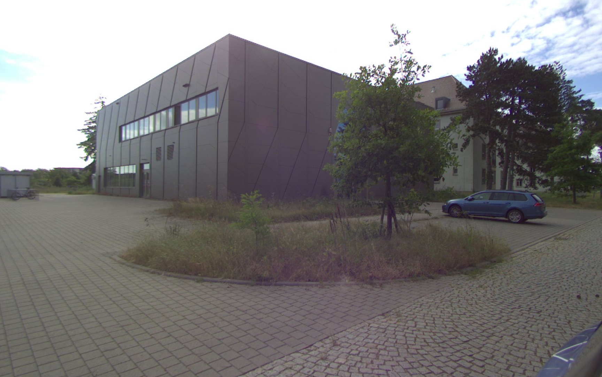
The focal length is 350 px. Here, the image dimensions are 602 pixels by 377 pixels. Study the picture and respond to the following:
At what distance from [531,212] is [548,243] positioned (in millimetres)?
6453

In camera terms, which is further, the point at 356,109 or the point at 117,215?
the point at 117,215

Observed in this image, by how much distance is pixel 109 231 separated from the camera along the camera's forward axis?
1012cm

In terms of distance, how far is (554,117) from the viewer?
1536 inches

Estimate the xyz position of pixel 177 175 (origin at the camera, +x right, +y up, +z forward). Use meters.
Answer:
(-9.05, 0.89, 24.97)

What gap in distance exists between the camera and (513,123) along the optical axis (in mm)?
39957

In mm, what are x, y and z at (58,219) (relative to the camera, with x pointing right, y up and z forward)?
(-9519, -1162, 13195)

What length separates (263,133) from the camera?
22324 millimetres

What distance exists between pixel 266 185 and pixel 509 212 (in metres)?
13.4

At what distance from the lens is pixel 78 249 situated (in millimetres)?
7425

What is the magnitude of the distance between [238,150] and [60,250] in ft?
46.2

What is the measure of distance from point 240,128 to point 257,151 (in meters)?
1.81

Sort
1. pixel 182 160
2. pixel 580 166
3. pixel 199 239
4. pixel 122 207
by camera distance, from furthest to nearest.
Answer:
pixel 580 166, pixel 182 160, pixel 122 207, pixel 199 239

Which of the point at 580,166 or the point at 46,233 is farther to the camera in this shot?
the point at 580,166

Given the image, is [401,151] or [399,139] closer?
[401,151]

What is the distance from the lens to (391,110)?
988 centimetres

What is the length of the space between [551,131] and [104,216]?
4655cm

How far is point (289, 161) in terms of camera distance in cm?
2394

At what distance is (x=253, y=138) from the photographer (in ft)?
71.1

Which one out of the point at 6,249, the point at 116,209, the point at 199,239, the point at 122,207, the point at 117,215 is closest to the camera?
the point at 199,239

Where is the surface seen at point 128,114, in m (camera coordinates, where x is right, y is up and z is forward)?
(-16.61, 6.85, 32.50)

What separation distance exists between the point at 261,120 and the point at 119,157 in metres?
20.4

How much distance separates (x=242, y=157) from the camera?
21132 millimetres
